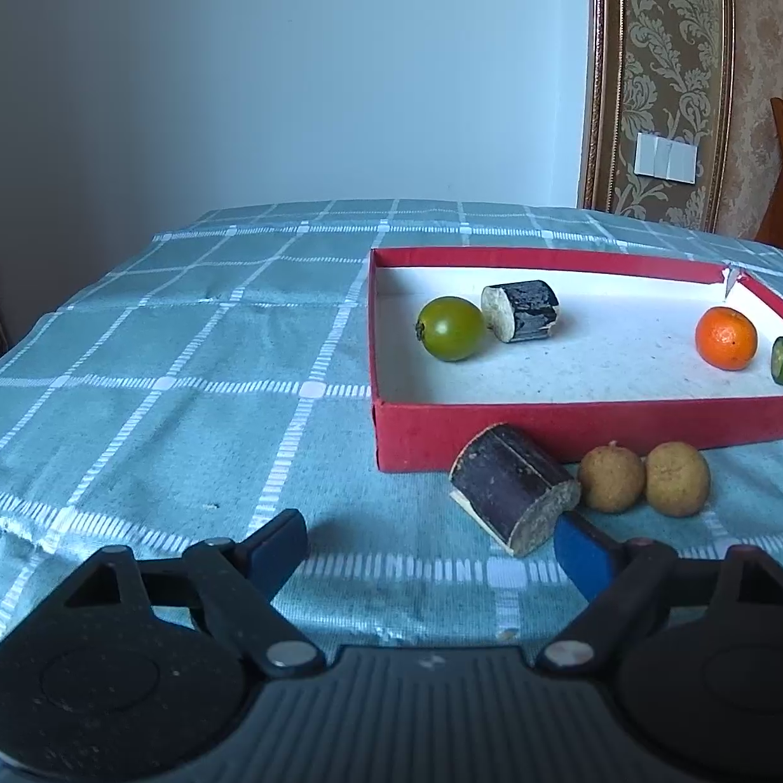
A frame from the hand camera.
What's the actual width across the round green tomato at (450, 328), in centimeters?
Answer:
That'd be about 3.4 cm.
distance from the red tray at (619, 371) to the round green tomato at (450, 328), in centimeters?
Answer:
10.0 cm
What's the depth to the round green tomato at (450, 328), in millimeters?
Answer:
The round green tomato at (450, 328) sits about 232 mm away.
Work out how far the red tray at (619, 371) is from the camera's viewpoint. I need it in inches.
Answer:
The camera is 9.9 in from the red tray at (619, 371).
